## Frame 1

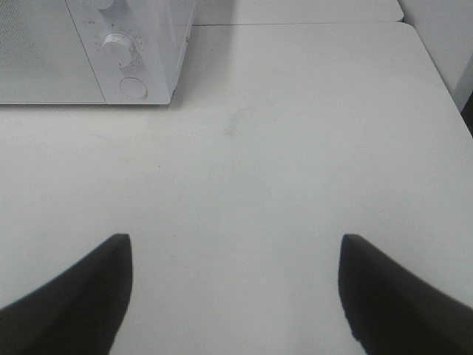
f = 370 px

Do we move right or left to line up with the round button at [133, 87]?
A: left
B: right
A: left
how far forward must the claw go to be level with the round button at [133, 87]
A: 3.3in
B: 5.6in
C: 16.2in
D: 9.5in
C: 16.2in
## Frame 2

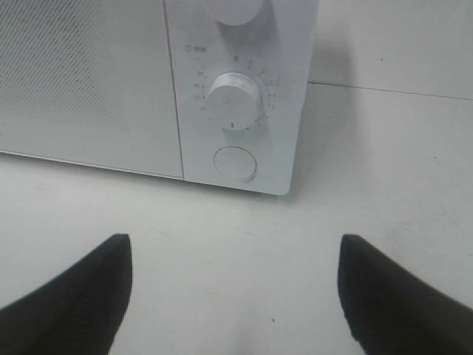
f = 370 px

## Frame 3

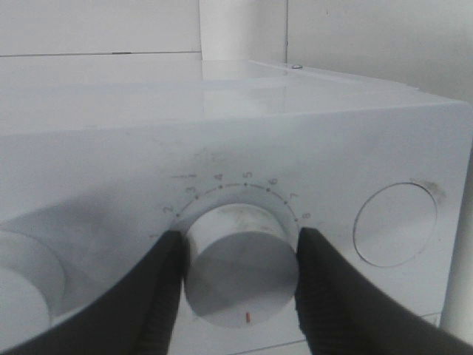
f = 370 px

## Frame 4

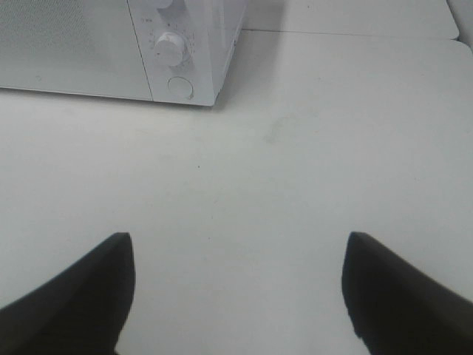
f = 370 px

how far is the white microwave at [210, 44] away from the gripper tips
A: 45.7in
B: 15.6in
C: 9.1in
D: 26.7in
B: 15.6in
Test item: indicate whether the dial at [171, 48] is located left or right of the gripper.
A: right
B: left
B: left
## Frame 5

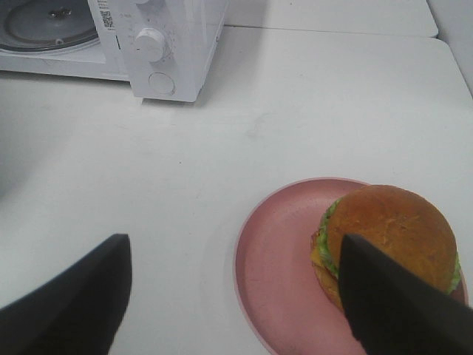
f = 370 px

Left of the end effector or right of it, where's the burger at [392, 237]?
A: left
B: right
B: right
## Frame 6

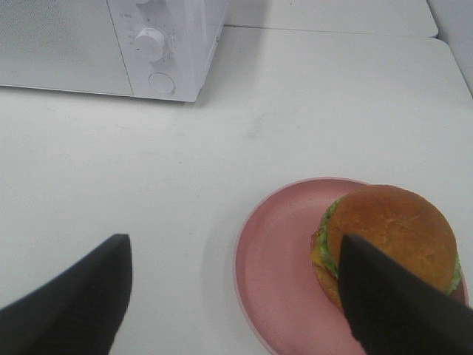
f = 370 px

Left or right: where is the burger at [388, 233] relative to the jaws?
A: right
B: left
A: right
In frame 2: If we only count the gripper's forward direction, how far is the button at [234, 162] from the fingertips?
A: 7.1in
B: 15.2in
A: 7.1in
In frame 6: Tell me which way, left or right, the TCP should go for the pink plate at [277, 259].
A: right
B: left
A: right
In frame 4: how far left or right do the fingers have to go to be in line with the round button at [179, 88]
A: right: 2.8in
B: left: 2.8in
B: left: 2.8in
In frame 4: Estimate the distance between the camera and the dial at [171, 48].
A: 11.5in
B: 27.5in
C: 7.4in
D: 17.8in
D: 17.8in
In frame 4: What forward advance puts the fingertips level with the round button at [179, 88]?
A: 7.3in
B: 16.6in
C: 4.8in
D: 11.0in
B: 16.6in
